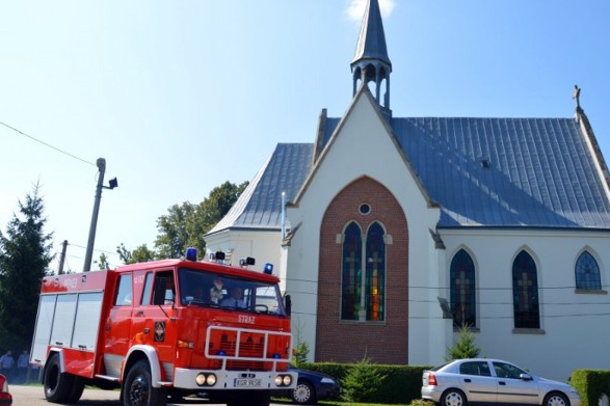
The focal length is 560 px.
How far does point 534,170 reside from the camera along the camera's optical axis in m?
29.6

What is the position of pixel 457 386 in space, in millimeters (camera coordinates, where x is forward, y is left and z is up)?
(15526, -4264, -5134)

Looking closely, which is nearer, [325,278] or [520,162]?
[325,278]

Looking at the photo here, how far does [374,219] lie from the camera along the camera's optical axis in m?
25.6

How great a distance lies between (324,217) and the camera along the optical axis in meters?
25.9

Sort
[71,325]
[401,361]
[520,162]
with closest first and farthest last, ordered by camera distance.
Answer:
[71,325], [401,361], [520,162]

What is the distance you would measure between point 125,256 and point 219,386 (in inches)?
1941

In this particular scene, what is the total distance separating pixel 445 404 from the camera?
15488mm

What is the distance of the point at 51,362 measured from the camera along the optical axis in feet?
41.2

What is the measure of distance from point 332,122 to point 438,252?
11630 mm

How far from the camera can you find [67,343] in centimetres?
1202

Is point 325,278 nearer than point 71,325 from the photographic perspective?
No

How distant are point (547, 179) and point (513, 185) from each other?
1.83 meters

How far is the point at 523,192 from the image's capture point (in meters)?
28.5

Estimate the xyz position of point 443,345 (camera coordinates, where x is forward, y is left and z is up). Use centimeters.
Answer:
(2302, -572, -589)

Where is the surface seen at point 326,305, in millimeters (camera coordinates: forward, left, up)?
(24938, -979, -4617)

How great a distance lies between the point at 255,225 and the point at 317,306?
236 inches

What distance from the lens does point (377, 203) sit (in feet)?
84.4

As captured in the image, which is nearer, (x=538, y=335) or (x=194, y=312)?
(x=194, y=312)

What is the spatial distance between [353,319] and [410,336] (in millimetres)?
2593

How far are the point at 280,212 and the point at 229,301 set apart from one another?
19.8 metres

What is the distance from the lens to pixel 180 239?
54.4m

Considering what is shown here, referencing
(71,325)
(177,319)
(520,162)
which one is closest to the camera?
(177,319)
